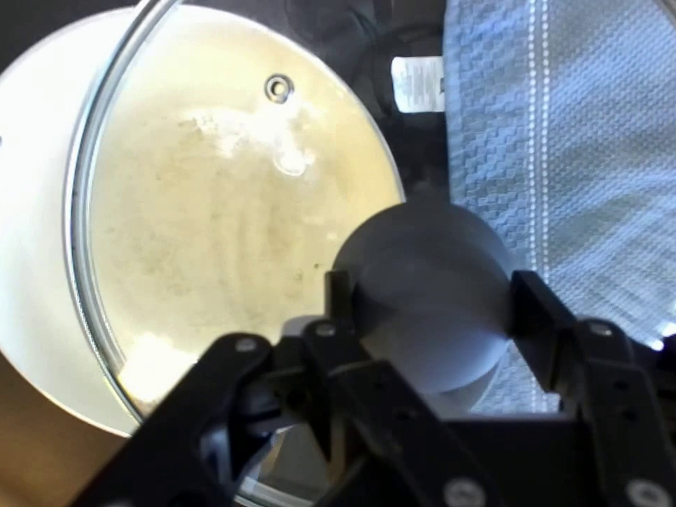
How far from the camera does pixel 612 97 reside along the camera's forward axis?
0.340 metres

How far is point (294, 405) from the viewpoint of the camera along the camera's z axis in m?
0.119

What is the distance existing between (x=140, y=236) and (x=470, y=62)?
251 mm

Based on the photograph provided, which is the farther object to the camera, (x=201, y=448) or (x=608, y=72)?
(x=608, y=72)

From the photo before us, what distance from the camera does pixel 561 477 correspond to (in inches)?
3.28

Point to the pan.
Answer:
(20, 210)

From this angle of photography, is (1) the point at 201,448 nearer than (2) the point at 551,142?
Yes

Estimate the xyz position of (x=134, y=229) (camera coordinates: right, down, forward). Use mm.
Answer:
(-142, -17, 360)

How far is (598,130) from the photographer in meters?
0.345

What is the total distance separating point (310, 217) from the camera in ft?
1.174

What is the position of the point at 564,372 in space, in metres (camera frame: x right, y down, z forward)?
(0.057, 0.030, 0.130)

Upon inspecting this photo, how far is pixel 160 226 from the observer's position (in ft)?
1.182

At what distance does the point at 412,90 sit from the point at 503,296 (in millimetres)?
221

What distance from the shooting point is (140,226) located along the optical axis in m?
0.360

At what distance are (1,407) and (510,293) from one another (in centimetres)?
41.2

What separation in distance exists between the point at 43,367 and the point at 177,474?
308 millimetres

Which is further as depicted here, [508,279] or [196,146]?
[196,146]

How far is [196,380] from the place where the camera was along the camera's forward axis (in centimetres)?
10.4
